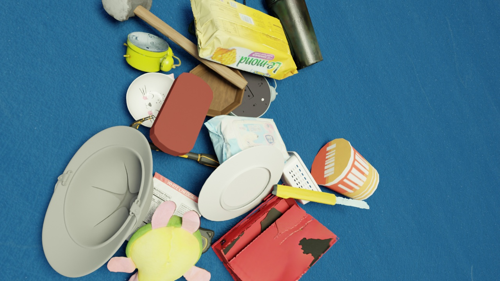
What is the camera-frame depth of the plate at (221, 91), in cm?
77.3
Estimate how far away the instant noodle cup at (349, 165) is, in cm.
87.4
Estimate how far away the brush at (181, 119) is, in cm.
70.0
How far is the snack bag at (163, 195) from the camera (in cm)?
72.8
